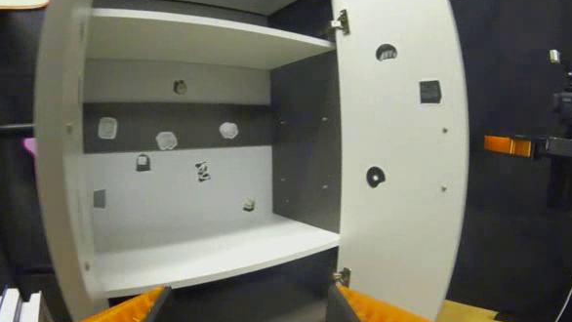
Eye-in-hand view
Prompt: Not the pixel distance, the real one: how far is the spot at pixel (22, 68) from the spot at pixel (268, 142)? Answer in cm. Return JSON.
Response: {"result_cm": 64}

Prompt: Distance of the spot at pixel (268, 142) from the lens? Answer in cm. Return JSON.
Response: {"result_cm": 81}

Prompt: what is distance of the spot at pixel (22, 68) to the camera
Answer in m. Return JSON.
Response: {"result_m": 0.46}

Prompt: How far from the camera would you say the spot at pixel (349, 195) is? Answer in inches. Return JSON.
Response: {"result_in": 23}

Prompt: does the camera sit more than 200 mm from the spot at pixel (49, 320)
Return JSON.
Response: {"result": true}

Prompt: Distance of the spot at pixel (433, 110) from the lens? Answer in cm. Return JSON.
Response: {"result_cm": 43}

